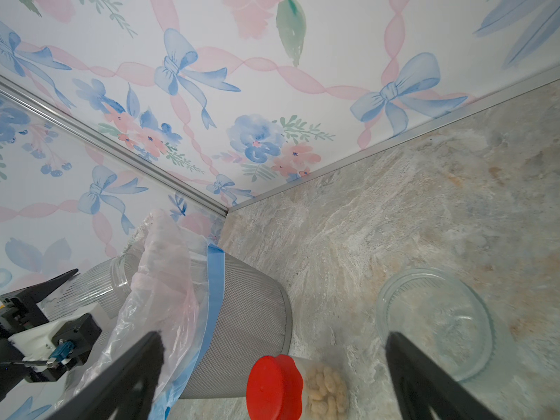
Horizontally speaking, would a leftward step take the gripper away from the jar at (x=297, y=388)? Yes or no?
Yes
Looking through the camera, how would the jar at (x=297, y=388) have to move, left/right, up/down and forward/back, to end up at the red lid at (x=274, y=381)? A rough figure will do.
26 millimeters left, then 6 millimeters up, then 2 millimeters forward
